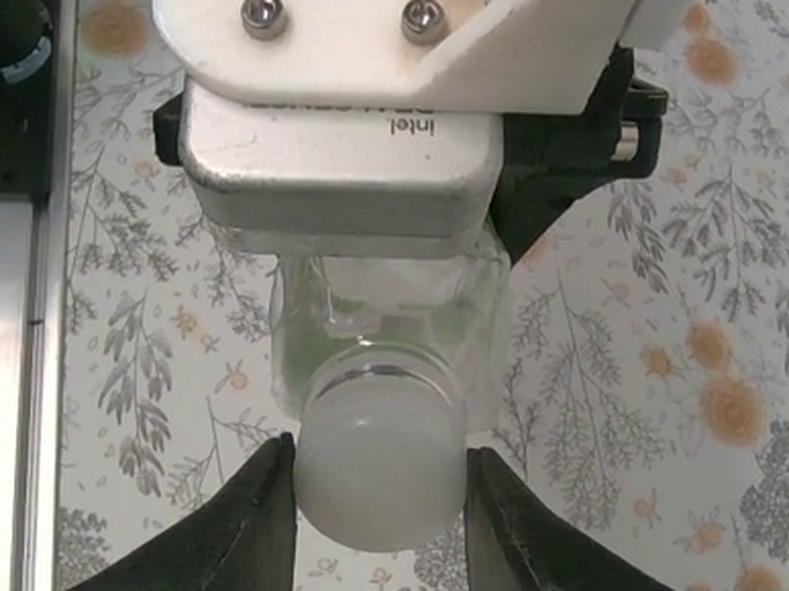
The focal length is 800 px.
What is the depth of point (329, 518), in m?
0.14
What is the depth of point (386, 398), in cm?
13.8
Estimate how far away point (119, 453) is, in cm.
40.2
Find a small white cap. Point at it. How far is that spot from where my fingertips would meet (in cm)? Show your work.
Where the fingertips would meet: pixel (383, 462), depth ~ 14.9 cm
Small white cap: pixel (382, 435), depth ~ 13.6 cm
Forward = object depth - fingertip depth = 13.6 - 14.9 = -1.3 cm
Right of the fingertips ~ 0.0 cm
Down from the fingertips ~ -0.6 cm
Total distance = sqrt(forward**2 + right**2 + down**2) = sqrt((-1.3)**2 + 0.0**2 + (-0.6)**2) = 1.4 cm
